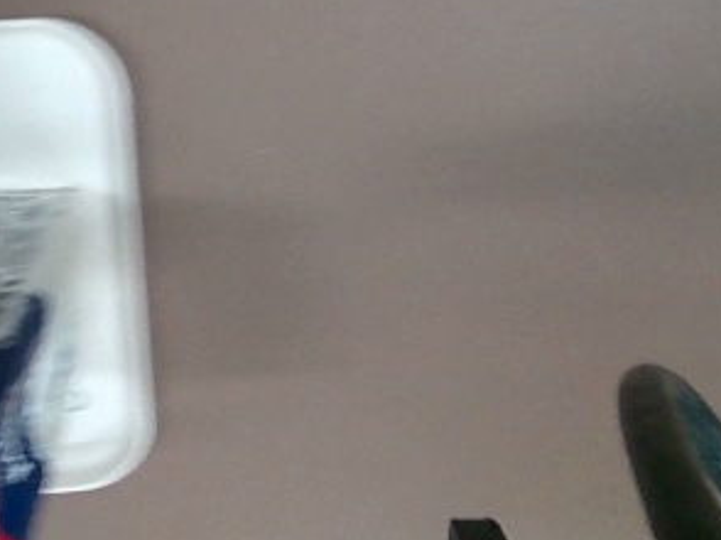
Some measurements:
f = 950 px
Question: Pick the farther one: point (653,79) or point (609,477).
Answer: point (609,477)

Question: What's the z-distance of point (553,84) from the camera? Use inches. Digits only.
Answer: 16.7

Question: Estimate depth: point (1,160). Use inches. Digits only.
Answer: 14.9

Question: Find the depth of point (123,443). Use inches. Digits only.
Answer: 17.4

Question: What depth would a depth sensor at the camera report for point (118,533)? Use inches. Digits only.
Answer: 18.6

